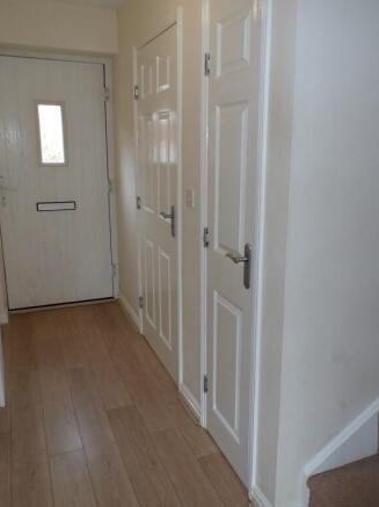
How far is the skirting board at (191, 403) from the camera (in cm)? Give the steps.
Edge pixels: (178, 384), (202, 423)
Physical size ≈ 25.5 cm
Size in pixels = √((202 - 178)² + (423 - 384)²) = 46 px
Focal length ≈ 470 px
Distance from the camera = focal length · physical size / size in pixels = 470 · 25.5 / 46 = 260.5 cm
